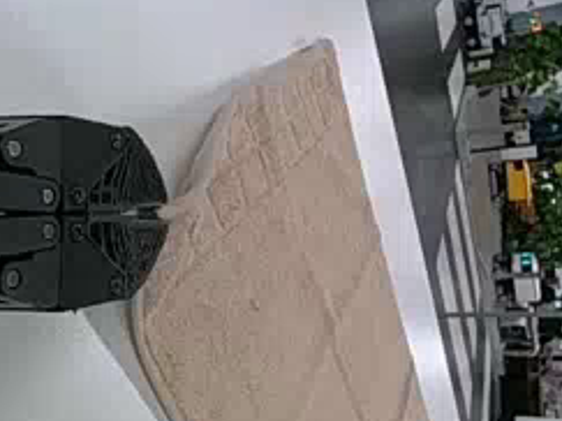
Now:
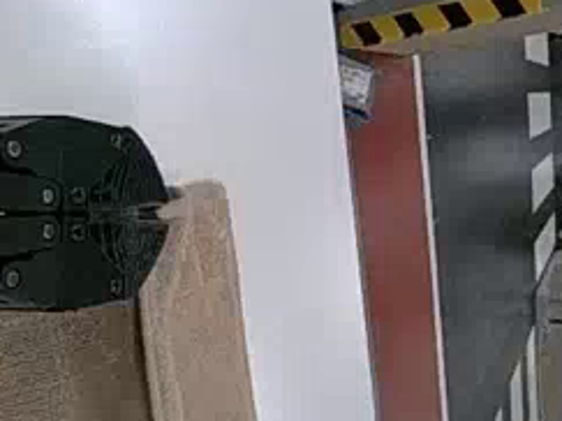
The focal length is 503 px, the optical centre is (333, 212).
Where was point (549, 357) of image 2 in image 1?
[474, 184]
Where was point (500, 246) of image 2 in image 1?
[418, 92]
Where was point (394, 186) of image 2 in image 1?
hidden
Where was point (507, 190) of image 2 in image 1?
[417, 34]
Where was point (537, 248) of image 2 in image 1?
[451, 87]
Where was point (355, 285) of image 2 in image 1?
[386, 107]
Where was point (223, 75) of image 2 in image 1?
out of view
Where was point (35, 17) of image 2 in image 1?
out of view
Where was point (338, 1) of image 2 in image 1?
out of view
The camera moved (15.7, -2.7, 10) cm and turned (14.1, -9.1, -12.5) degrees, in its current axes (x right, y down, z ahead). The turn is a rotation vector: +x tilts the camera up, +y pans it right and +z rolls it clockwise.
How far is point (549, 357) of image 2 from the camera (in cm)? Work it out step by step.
In image 1: (474, 184)
Lens distortion: small
Without the rotation = (474, 184) rotated by (-14.1, 9.1, 12.5) degrees = (558, 354)
Parallax in x = 558 - 549 = 9 px, too small to triangulate
Estimated depth ≈ 697.3 cm
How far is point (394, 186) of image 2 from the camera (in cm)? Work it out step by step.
In image 1: hidden, so can't triangulate
Estimated depth ≈ 273.9 cm
